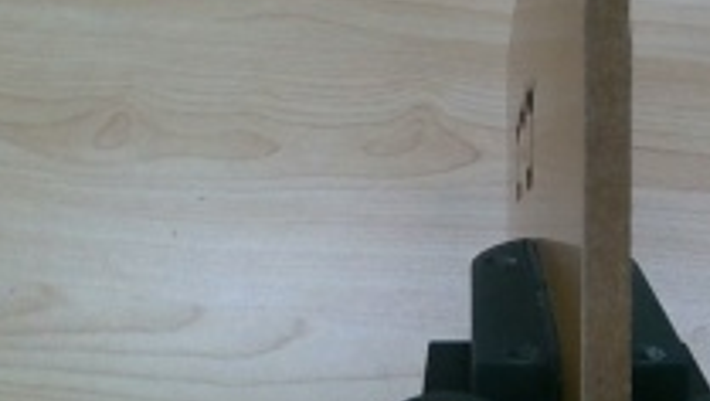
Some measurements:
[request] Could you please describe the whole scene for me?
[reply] A dark gripper at the lower right is holding a flat, brown, wood-like piece that is seen nearly edge-on. The piece has some small dark marks on its face. Behind it is a pale surface with a wood-grain pattern.
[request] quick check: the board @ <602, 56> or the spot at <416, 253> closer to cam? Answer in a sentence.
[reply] Of the board @ <602, 56> and the spot at <416, 253>, the shallower in depth is the board @ <602, 56>.
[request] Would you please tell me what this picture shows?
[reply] It shows a dark gripper holding a thin brown panel with dark marks on it, in front of a light wood-grain surface.
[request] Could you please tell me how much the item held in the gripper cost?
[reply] I'm sorry, but I can't tell its price from the photo.
